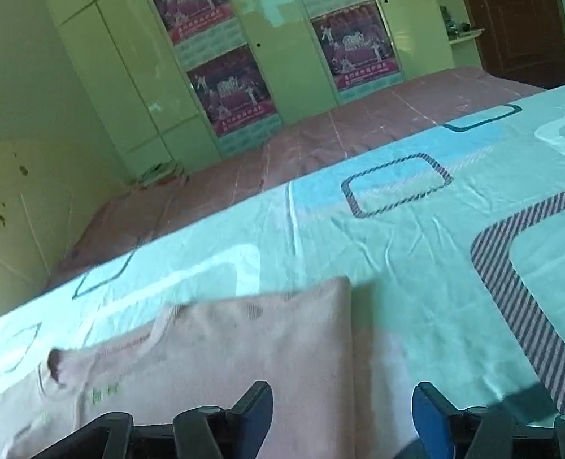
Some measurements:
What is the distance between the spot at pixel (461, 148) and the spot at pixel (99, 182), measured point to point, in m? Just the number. 1.99
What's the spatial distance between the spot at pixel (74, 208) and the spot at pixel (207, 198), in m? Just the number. 0.69
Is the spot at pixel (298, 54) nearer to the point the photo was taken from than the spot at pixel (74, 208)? Nope.
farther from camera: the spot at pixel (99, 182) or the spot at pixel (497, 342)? spot at pixel (99, 182)
